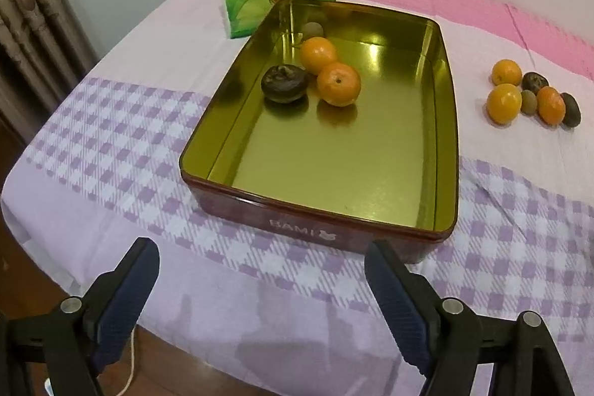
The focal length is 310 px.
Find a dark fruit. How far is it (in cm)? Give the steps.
Pixel: (283, 83)
Opposite edges: (263, 77), (306, 91)
Span in pixels = √((306 - 263)² + (91 - 77)²) = 45 px
Physical span ≈ 4.1 cm
Distance = focal length · physical span / span in pixels = 310 · 4.1 / 45 = 28.2 cm
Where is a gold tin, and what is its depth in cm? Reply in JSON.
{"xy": [445, 139], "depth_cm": 20.7}
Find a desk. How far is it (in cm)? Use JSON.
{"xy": [139, 139], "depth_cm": 27.9}
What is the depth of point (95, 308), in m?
0.067
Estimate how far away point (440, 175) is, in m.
0.203
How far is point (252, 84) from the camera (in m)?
0.284
